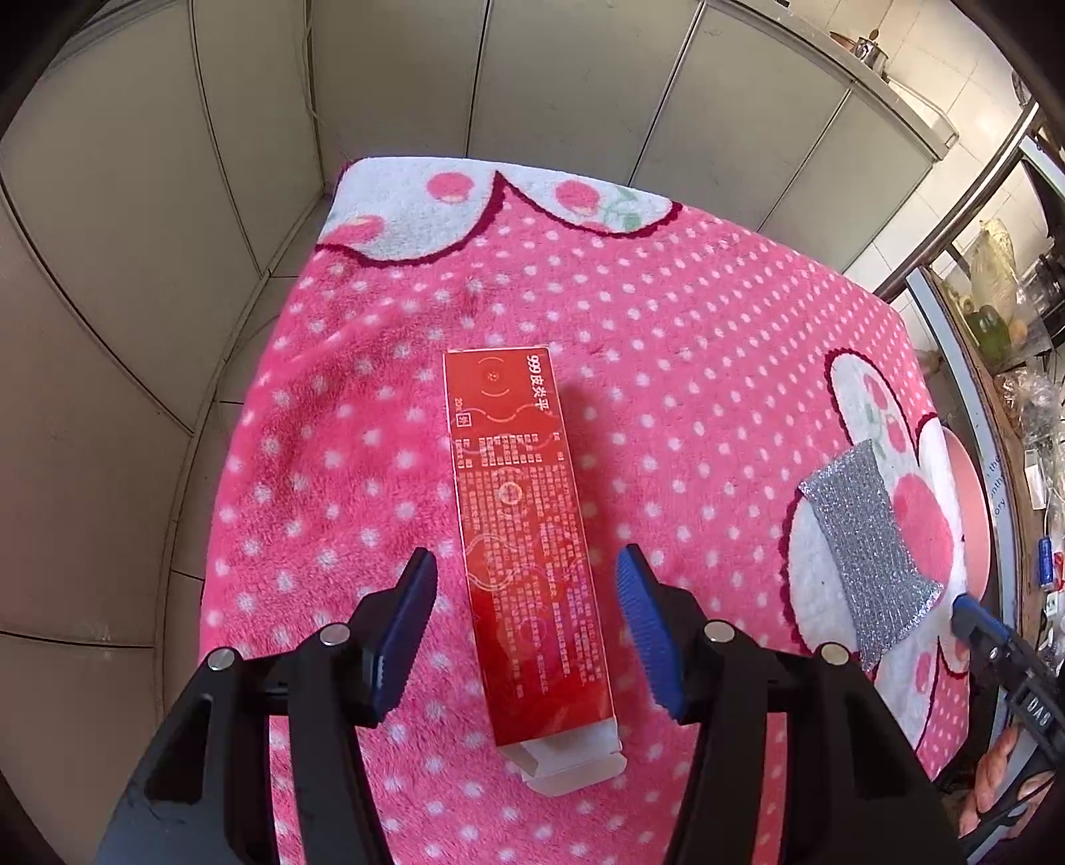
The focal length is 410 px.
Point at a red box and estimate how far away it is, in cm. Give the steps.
Location: (530, 587)
Opposite edges: (467, 580), (587, 558)
Apparent size = √((587 − 467)² + (580 − 558)²) = 122 px
True size ≈ 3.8 cm
Distance = focal length × true size / apparent size = 410 × 3.8 / 122 = 12.8 cm
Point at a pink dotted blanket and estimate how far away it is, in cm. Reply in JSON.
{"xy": [719, 364], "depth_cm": 20.4}
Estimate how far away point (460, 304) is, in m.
0.181
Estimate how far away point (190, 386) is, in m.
0.506
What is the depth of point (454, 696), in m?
0.123
